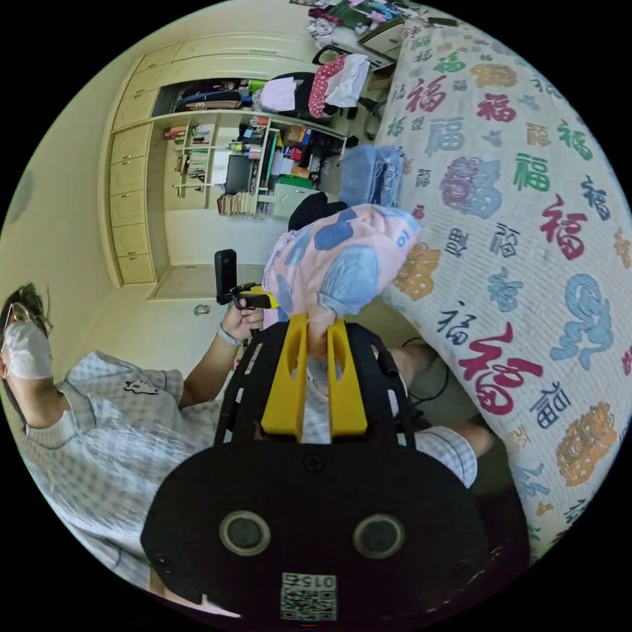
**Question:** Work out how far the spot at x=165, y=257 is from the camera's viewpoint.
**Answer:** 1.93m

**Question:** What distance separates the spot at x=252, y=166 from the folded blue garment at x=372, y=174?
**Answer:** 2.01m

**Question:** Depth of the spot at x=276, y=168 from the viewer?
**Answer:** 1.62m

